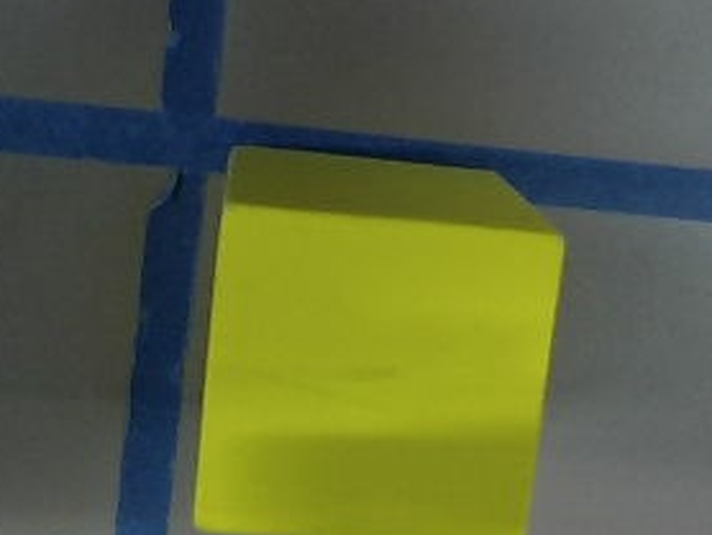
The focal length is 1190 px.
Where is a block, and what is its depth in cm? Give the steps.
Pixel: (382, 351)
Edge pixels: (209, 337), (548, 371)
Size in pixels = sqrt((548 - 209)^2 + (371 - 337)^2) = 341 px
Real size: about 5.0 cm
Distance from the camera = focal length * real size / size in pixels = 1190 * 5.0 / 341 = 17.4 cm
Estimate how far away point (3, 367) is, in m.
0.22
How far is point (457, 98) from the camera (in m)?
0.22
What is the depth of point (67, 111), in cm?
21.6
